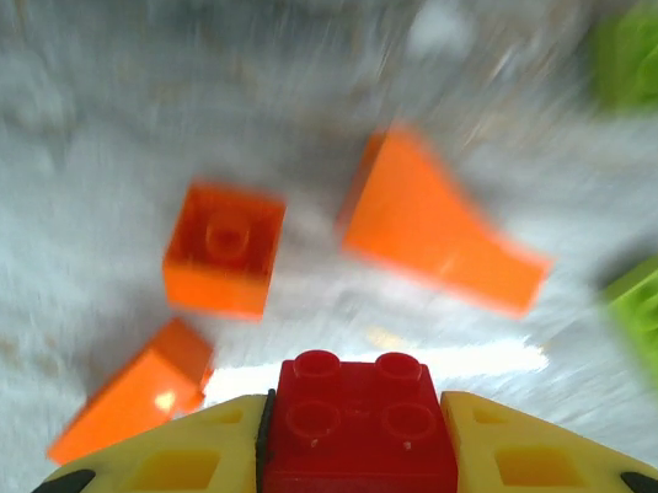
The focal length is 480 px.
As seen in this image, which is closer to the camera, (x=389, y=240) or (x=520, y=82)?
(x=389, y=240)

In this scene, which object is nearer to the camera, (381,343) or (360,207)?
(360,207)

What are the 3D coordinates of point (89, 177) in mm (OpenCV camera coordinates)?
(-80, -23, 163)

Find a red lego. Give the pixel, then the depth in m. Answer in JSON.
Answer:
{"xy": [360, 439], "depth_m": 0.070}

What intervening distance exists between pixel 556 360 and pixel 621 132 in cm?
9.1

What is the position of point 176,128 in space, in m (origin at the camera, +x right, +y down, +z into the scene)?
(-0.050, -0.039, 0.161)

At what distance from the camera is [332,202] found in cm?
17.0

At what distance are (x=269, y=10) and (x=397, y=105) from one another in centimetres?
5.2

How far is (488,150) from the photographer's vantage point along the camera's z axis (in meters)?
0.17

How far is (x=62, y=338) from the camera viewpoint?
17.4cm

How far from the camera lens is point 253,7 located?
0.508 feet

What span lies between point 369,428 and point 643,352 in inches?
6.26

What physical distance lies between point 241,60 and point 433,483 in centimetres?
13.9

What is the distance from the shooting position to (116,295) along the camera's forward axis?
0.17 metres

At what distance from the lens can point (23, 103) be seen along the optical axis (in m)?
0.16

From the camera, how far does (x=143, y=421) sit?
0.490 ft

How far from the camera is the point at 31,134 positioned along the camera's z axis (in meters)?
0.16

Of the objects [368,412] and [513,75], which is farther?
[513,75]
